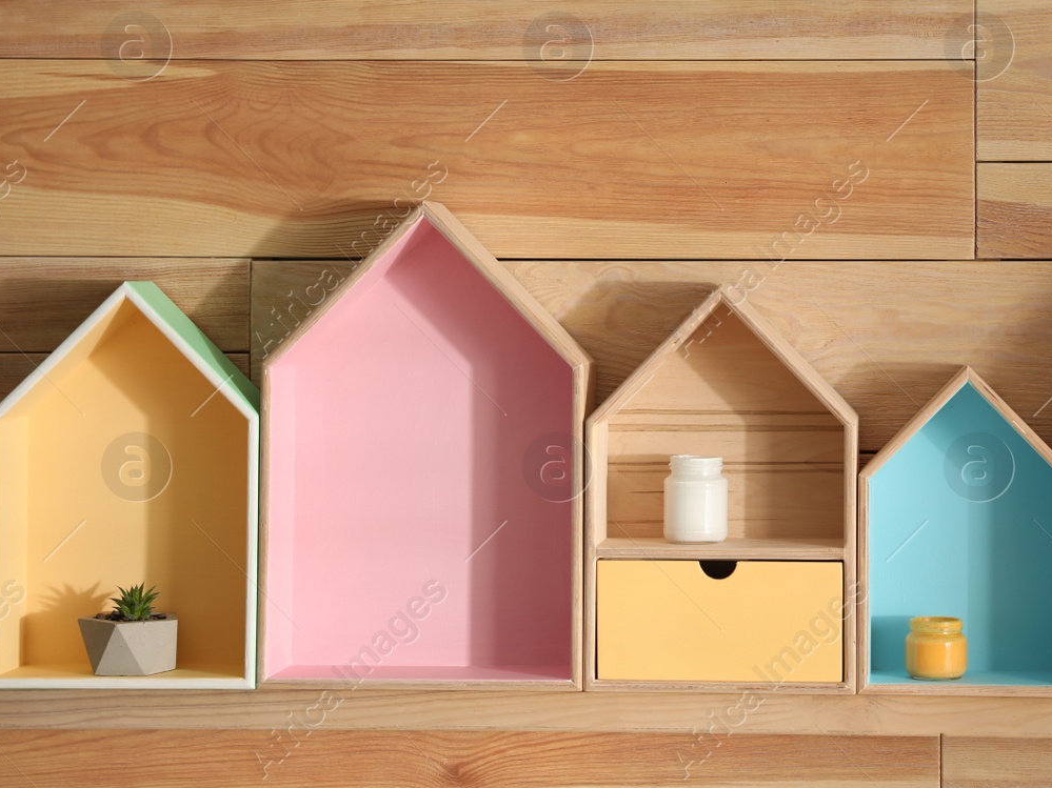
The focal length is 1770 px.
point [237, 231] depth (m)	1.38
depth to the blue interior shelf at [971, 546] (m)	1.34
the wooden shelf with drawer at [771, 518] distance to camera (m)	1.36
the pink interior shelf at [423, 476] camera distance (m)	1.35
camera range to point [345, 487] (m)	1.35
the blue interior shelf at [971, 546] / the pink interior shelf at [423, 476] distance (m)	0.42
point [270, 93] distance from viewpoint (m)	1.39
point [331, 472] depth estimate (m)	1.36
